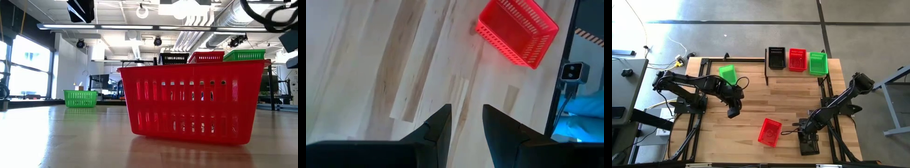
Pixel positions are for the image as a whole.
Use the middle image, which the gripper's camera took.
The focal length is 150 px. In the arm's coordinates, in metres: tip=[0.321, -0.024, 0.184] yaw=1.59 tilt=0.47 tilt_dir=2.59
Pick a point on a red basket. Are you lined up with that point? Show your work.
Red basket: pixel (518, 30)
Spot straight below the gripper: (435, 98)
Gap right in the image ≈ 0.192 m
Gap up in the image ≈ 0.156 m
Image right, in the arm's axes = (cos(yaw), sin(yaw)) = (cos(1.59), sin(1.59)) = (-0.019, 1.000)
Image up, in the arm's axes = (-sin(yaw), cos(yaw)) = (-1.000, -0.019)
Move = gap right × image right + gap up × image up = 0.192 × (-0.019, 1.000) + 0.156 × (-1.000, -0.019) = (-0.160, 0.189) m
New position = tip + move = (0.321, -0.024) + (-0.160, 0.189) = (0.161, 0.165) m
Distance to move = √((-0.160)² + 0.189²) = 0.248 m
Lined up (within 0.02 m)? 0.248 ≥ 0.02, so no
